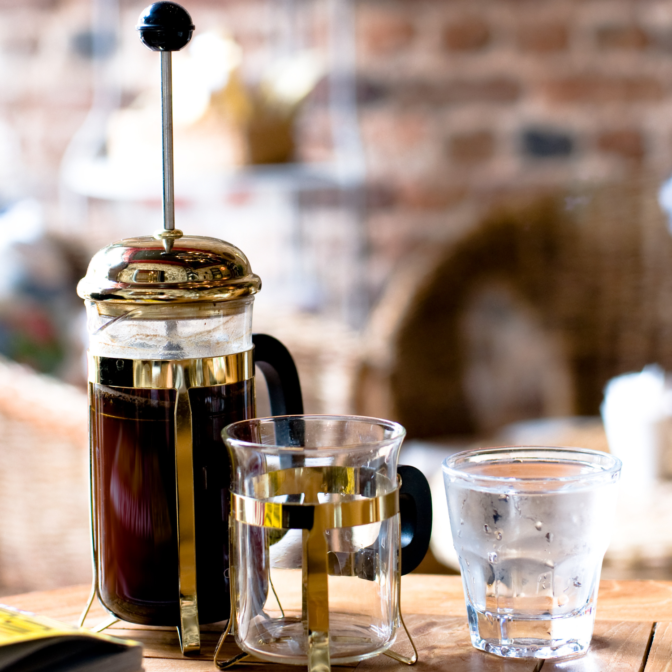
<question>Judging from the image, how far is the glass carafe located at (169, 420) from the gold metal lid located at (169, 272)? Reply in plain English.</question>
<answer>Roughly 6.9 cm in a straight line.</answer>
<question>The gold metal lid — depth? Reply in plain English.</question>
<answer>The camera is 68.4 cm from the gold metal lid.</answer>
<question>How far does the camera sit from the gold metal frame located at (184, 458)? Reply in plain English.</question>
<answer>About 68.7 cm from the camera.</answer>
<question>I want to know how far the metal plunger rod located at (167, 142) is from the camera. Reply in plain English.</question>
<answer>Roughly 71.5 cm from the viewpoint.</answer>
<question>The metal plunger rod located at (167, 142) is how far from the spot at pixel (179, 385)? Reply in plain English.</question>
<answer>Around 11.9 cm, point to point.</answer>
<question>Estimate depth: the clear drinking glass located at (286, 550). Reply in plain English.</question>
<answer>The clear drinking glass located at (286, 550) sits about 66.1 cm away.</answer>
